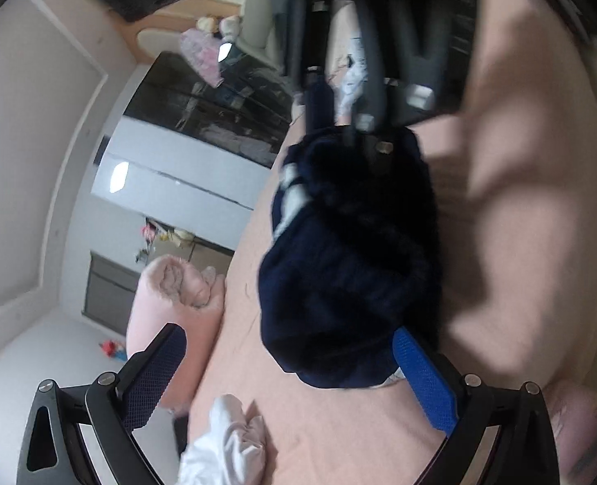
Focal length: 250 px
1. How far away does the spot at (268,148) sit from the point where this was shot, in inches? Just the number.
82
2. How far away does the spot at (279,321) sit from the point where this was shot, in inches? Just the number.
4
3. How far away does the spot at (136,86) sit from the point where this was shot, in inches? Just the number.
75
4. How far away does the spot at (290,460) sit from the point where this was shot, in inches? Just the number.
6
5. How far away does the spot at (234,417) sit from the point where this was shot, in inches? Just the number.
9
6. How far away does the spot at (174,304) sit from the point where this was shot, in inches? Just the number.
32
